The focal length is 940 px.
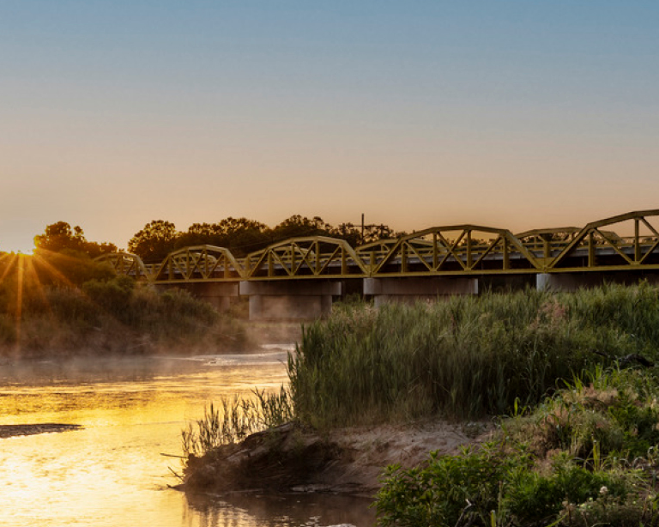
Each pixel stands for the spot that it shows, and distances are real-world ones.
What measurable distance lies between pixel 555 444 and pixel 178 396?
56.4ft

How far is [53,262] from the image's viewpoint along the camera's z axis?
5730cm

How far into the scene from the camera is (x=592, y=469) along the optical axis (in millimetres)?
8967

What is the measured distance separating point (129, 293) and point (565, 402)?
4146 cm

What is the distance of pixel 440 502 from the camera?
25.6ft

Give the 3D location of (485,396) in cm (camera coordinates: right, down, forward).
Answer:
(221, 189, 1332)

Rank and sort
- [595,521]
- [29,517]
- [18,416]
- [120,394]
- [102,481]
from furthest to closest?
[120,394], [18,416], [102,481], [29,517], [595,521]

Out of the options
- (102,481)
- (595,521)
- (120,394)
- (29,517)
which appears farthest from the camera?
(120,394)

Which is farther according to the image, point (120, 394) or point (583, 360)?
point (120, 394)

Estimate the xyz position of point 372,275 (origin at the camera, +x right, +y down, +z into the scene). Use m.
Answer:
(3.16, 0.91, 68.24)

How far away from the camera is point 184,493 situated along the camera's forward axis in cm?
1297

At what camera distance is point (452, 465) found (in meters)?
7.95

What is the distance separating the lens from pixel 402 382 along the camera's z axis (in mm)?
13368

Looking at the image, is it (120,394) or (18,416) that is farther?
(120,394)

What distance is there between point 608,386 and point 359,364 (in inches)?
146

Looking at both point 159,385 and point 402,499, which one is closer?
point 402,499

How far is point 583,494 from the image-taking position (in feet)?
24.1

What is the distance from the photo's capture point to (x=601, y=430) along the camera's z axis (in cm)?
950

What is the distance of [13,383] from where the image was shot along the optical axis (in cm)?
2987

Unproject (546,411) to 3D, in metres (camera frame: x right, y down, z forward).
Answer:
(2.45, 1.68, 10.60)

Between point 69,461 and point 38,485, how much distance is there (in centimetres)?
190

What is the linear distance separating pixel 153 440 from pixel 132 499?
15.6 feet

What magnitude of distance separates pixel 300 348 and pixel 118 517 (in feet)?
14.8
